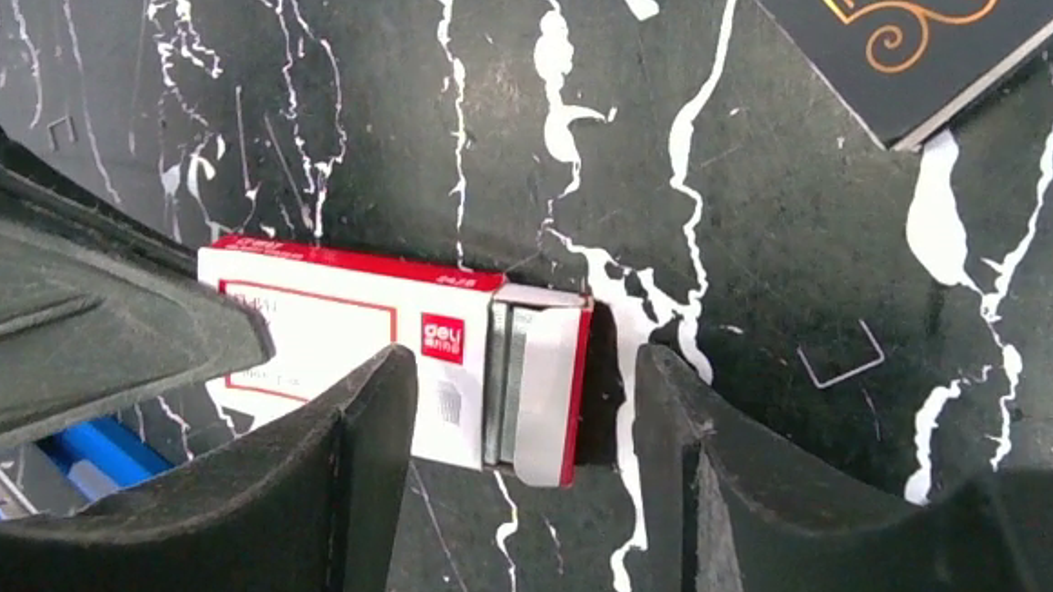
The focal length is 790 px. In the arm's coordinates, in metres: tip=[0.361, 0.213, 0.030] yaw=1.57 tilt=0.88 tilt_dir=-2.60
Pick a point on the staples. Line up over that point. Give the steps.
Staples: pixel (505, 402)
Where the gripper would land: (533, 357)
Gap right in the image ≈ -0.006 m
Gap up in the image ≈ -0.010 m
Image right, in the arm's axes = (cos(yaw), sin(yaw)) = (cos(1.57), sin(1.57)) = (0.001, 1.000)
Image up, in the arm's axes = (-sin(yaw), cos(yaw)) = (-1.000, 0.001)
Move = gap right * image right + gap up * image up = -0.006 * (0.001, 1.000) + (-0.010) * (-1.000, 0.001) = (0.010, -0.006) m
Goal = tip + move = (0.361, 0.213) + (0.010, -0.006) = (0.371, 0.207) m
Length of the move = sqrt(0.010^2 + (-0.006)^2) = 0.012 m
Lined up before the move (within 0.02 m)? 0.012 < 0.02, so yes
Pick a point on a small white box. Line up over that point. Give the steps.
Small white box: pixel (338, 333)
Where the gripper would land: (533, 357)
Gap right in the image ≈ -0.041 m
Gap up in the image ≈ 0.002 m
Image right, in the arm's axes = (cos(yaw), sin(yaw)) = (cos(1.57), sin(1.57)) = (0.001, 1.000)
Image up, in the arm's axes = (-sin(yaw), cos(yaw)) = (-1.000, 0.001)
Move = gap right * image right + gap up * image up = -0.041 * (0.001, 1.000) + 0.002 * (-1.000, 0.001) = (-0.002, -0.041) m
Goal = tip + move = (0.361, 0.213) + (-0.002, -0.041) = (0.359, 0.172) m
Length of the move = sqrt((-0.002)^2 + (-0.041)^2) = 0.041 m
Lined up before the move (within 0.02 m)? 0.041 >= 0.02, so no
